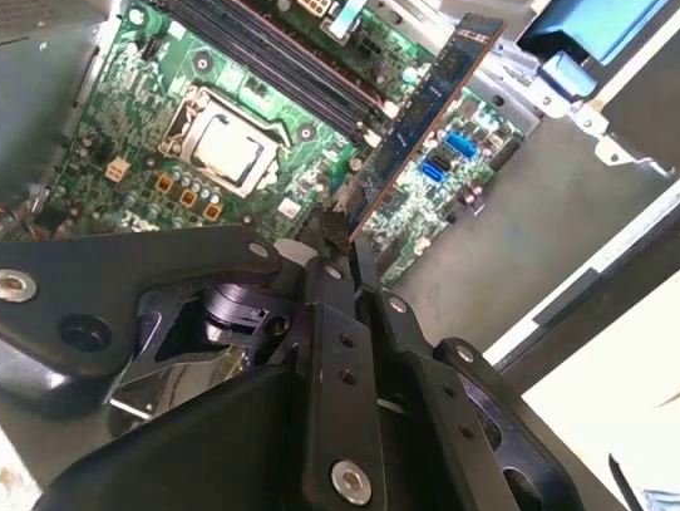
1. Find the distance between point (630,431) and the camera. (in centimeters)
84.6 centimeters
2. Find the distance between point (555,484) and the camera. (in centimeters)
8.9 centimeters
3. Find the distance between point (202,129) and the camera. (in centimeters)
31.4 centimeters
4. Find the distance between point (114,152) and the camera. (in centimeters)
32.5 centimeters
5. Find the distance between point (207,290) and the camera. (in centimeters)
10.2 centimeters
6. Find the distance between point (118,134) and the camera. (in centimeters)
32.0 centimeters
